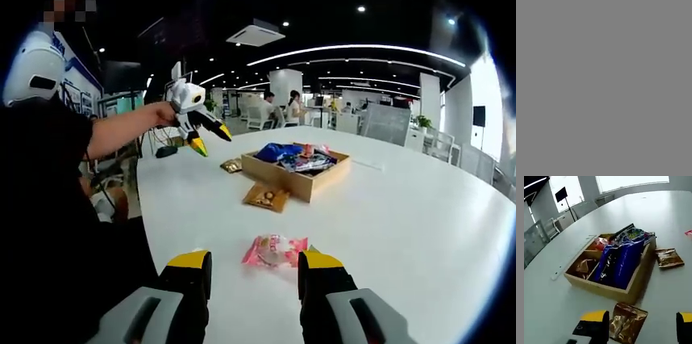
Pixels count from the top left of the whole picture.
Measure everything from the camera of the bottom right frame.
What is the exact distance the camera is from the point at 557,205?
3.517m

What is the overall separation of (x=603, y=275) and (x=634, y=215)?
48.4cm

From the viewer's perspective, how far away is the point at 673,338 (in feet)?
0.368

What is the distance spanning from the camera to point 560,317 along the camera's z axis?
235 millimetres

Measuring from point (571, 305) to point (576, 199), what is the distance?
3.566 m

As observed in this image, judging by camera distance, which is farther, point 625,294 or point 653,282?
point 653,282

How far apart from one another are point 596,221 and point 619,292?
644mm

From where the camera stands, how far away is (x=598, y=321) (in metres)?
0.085

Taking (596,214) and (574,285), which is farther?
(596,214)

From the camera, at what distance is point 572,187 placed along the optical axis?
278.5 centimetres

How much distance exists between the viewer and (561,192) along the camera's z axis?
263.8cm

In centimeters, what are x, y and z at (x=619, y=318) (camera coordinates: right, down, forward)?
(1.4, 10.4, 17.1)

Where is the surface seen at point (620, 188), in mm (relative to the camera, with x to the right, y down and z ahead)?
(167, -1676, 2134)

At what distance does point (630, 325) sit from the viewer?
0.154m

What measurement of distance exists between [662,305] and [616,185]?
274.2 centimetres

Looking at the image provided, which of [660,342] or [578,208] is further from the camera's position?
[578,208]

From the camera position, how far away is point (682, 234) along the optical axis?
11.52 inches
